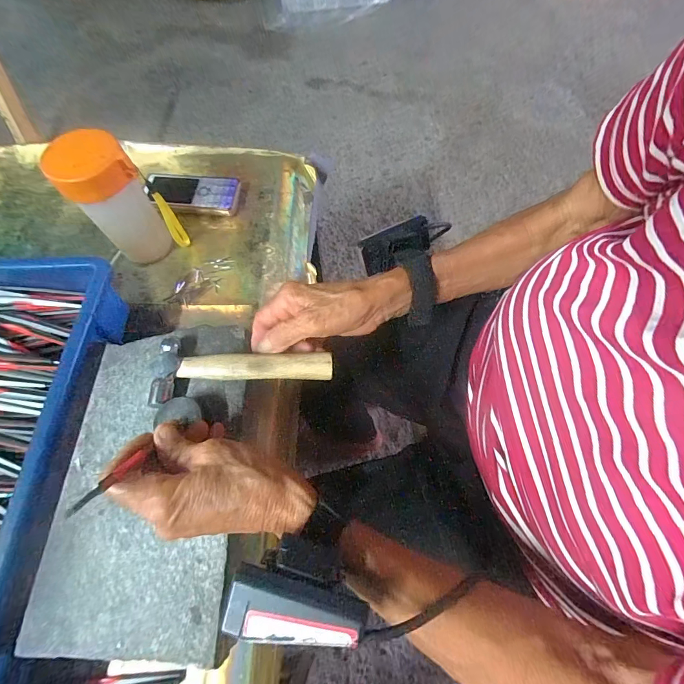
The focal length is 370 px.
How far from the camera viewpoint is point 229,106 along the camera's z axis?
55.79 inches

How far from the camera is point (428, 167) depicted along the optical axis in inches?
50.17

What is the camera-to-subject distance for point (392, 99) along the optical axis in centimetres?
146.8

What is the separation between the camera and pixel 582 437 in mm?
214

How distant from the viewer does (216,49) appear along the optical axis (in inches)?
60.78

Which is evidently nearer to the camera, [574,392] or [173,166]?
[574,392]

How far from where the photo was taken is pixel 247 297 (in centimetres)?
42.1

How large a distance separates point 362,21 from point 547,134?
995mm

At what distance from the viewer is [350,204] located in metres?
1.199

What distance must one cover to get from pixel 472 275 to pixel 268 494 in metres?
0.241

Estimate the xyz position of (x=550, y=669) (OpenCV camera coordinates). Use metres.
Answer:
(0.102, 0.160, 0.179)

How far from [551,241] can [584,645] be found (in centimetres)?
28.3

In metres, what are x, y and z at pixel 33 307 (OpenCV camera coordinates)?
(-0.306, -0.034, 0.364)

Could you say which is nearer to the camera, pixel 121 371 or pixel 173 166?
pixel 121 371

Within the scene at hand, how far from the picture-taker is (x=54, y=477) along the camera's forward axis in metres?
0.304

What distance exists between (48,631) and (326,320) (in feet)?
0.921

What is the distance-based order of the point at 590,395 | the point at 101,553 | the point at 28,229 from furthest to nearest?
the point at 28,229
the point at 101,553
the point at 590,395

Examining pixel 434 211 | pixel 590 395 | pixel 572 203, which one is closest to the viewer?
pixel 590 395

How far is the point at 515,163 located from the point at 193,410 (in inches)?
53.63

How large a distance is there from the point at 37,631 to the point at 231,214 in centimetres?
42.6

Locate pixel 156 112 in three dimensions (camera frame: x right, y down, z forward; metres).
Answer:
(-0.688, -0.851, 1.357)

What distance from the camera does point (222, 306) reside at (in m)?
0.414
